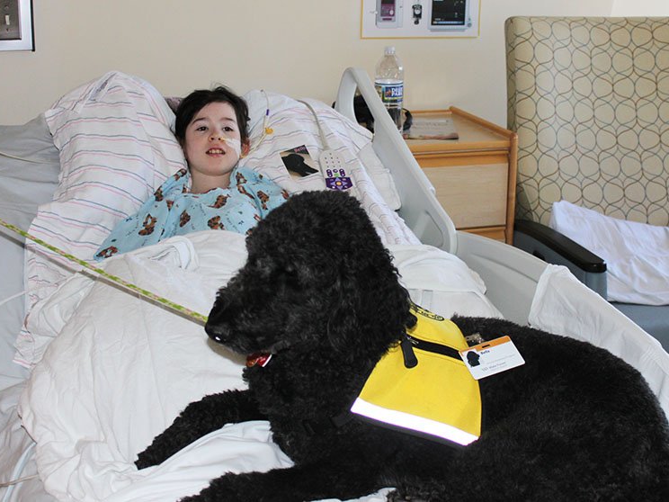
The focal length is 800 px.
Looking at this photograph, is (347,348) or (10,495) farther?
(10,495)

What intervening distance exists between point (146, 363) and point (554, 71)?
76.7 inches

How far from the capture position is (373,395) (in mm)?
1281

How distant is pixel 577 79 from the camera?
291 centimetres

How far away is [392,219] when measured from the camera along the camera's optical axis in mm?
2280

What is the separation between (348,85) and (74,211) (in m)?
1.04

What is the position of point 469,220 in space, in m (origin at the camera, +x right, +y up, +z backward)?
(0.48, 0.11, -2.82)

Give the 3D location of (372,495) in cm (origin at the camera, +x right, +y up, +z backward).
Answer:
(6, -41, -133)

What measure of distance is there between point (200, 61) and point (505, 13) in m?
1.24

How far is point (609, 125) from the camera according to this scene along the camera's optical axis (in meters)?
2.94

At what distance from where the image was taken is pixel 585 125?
2.92 m

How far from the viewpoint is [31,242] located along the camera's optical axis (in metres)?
2.05

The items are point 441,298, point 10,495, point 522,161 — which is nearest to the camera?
point 10,495

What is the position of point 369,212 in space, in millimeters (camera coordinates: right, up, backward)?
(100, 110, -2305)

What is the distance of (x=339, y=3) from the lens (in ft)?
9.81

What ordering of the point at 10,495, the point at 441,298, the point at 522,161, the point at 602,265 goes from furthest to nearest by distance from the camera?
1. the point at 522,161
2. the point at 602,265
3. the point at 441,298
4. the point at 10,495

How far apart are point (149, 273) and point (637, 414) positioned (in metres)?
1.02

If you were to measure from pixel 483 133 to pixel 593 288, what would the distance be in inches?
31.5

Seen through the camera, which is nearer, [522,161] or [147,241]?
[147,241]

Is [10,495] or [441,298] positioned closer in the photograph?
[10,495]

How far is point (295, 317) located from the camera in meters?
1.23

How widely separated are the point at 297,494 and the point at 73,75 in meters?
2.01

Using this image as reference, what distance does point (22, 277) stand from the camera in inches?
79.9
